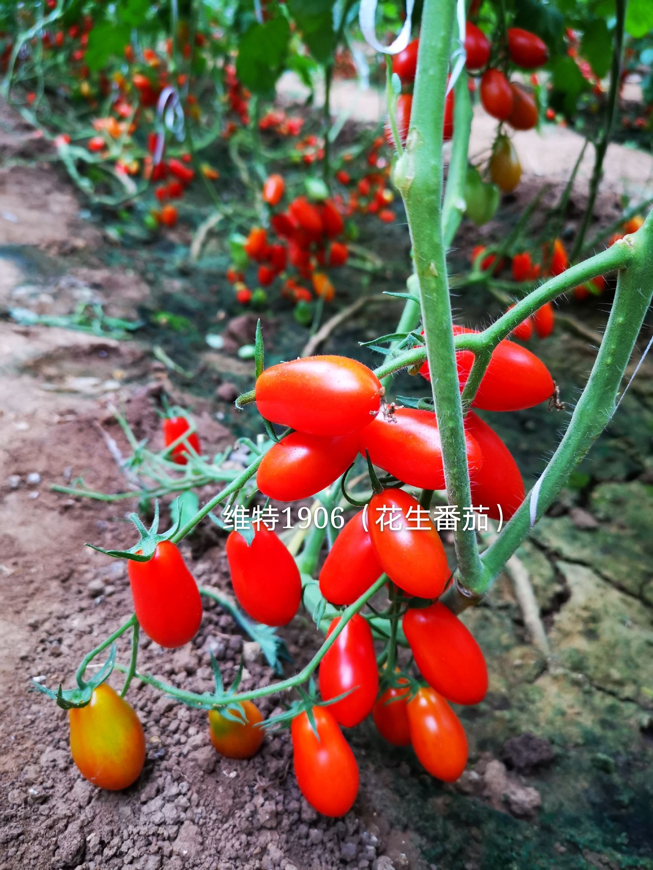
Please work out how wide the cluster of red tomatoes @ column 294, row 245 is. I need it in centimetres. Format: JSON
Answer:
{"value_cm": 10.2}
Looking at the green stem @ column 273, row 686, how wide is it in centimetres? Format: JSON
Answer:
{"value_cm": 0.3}
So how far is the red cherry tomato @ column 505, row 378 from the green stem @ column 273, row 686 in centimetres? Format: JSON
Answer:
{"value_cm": 12.9}
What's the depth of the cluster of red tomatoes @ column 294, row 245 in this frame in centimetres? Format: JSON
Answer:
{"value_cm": 67.2}
